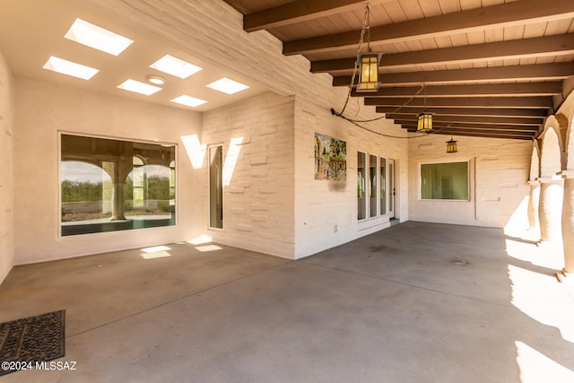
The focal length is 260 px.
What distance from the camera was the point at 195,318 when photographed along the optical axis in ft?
8.60

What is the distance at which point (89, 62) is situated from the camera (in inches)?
156

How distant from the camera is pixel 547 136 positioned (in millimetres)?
5566

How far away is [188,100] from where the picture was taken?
5.80 metres

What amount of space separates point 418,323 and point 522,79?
426cm

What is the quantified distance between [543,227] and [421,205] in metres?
4.29

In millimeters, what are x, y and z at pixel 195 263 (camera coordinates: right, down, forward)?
(-1588, 1251, 4586)

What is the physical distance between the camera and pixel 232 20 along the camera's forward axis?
3541mm

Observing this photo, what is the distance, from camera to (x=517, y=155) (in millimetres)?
8047

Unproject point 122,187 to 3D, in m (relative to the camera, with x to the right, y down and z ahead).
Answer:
(-3.59, -0.08, 5.74)

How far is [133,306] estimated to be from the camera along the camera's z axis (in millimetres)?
2902

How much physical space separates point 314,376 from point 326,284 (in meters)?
1.79

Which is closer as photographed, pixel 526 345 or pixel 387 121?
pixel 526 345

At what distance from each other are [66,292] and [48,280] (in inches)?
29.6

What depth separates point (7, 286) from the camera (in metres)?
3.46

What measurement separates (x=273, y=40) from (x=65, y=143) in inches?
170

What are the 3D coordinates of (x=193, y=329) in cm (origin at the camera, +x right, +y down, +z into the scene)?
(-86, 127, 241)

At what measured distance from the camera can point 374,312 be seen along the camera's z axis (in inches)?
109

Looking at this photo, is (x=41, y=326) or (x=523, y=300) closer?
(x=41, y=326)

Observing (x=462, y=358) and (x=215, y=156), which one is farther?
(x=215, y=156)

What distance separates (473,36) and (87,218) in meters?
7.22

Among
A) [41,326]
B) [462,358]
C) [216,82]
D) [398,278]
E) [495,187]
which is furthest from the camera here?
[495,187]

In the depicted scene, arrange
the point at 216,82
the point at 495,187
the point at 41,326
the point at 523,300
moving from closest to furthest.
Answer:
the point at 41,326 < the point at 523,300 < the point at 216,82 < the point at 495,187
